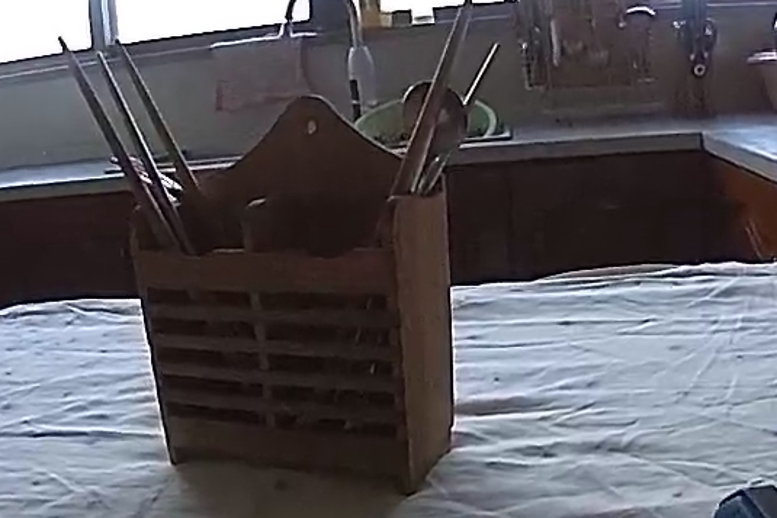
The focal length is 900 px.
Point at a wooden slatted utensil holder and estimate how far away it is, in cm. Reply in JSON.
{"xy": [308, 356], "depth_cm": 42.2}
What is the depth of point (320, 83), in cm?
215.1
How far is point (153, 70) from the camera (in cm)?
227.9
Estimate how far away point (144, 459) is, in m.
0.475
